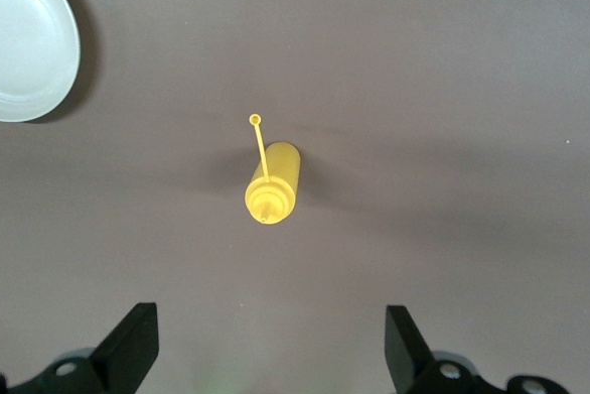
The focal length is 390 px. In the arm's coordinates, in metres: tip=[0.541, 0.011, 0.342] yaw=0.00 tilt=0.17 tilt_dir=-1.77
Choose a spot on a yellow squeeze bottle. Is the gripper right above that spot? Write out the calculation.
Yellow squeeze bottle: pixel (270, 195)
Where the gripper would land: (297, 142)
Error right in the picture ≈ -0.021 m
Error up in the picture ≈ -0.018 m
Picture right, in the arm's axes = (cos(yaw), sin(yaw)) = (cos(0.00), sin(0.00)) = (1.000, 0.000)
Picture up, in the arm's axes = (-sin(yaw), cos(yaw)) = (0.000, 1.000)
Move = error right * picture right + error up * picture up = -0.021 * (1.000, 0.000) + (-0.018) * (0.000, 1.000) = (-0.021, -0.018) m
Target = tip + move = (0.541, 0.011) + (-0.021, -0.018) = (0.520, -0.007) m
Distance to move = sqrt((-0.021)^2 + (-0.018)^2) = 0.028 m
Lined up (within 0.02 m)? 0.028 >= 0.02, so no
